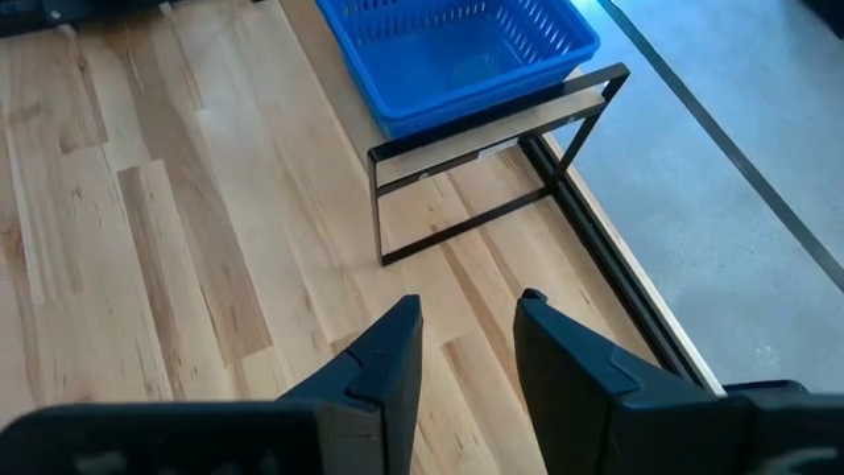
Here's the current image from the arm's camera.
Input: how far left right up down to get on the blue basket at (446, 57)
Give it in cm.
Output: You'd go 0.1 cm left and 7.1 cm up.
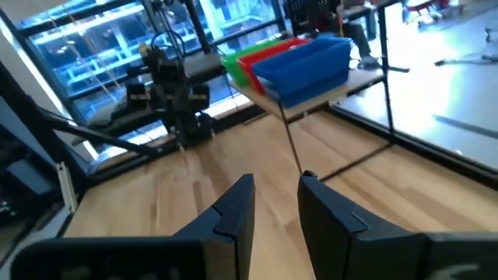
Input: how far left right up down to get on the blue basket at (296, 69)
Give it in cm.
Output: You'd go 5.3 cm right and 2.1 cm up.
